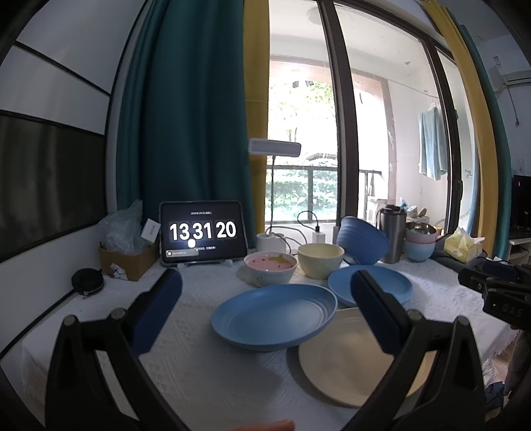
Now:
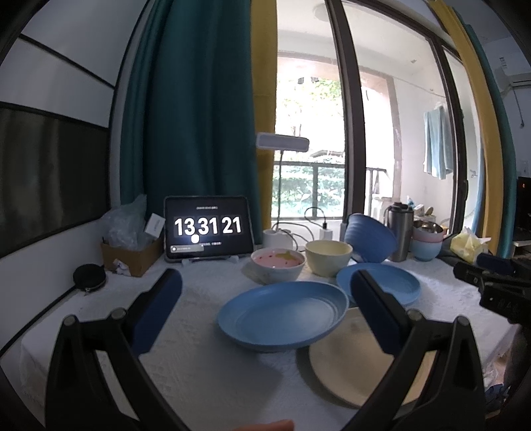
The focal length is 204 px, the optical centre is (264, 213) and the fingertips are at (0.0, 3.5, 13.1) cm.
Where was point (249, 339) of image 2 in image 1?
[242, 339]
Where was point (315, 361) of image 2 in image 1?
[304, 361]
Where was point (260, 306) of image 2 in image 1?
[253, 308]
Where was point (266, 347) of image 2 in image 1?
[258, 347]
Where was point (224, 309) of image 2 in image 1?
[218, 310]
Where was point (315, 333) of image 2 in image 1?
[304, 333]
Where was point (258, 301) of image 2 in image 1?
[252, 303]
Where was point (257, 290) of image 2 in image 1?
[251, 292]
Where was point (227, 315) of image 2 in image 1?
[221, 316]
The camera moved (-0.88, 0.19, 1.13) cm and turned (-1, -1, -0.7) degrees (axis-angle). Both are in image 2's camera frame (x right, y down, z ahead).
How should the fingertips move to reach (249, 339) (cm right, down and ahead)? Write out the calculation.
In image 1: (242, 339)
Lens distortion: too large to triangulate
Estimated depth: about 24.2 cm
Right of the camera: about -2.1 cm
Down from the camera: about 17.3 cm
Offset = (right, down, depth) - fingertips = (-2.1, 17.3, 24.2) - (0.0, 3.5, 13.1) = (-2.1, 13.8, 11.1) cm
Between the fingers? no
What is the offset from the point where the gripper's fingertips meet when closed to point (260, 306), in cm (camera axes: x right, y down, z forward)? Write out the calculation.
In image 1: (253, 308)
Lens distortion: small
Corrected for the turn = (253, 308) rotated by (1, 1, 0.7) degrees = (256, 304)
Shift in x = 256 - 260 = -4 px, too small to triangulate
Estimated depth: about 32.7 cm
Right of the camera: about -0.6 cm
Down from the camera: about 16.1 cm
Offset = (right, down, depth) - fingertips = (-0.6, 16.1, 32.7) - (0.0, 3.5, 13.1) = (-0.6, 12.6, 19.6) cm
Between the fingers? no
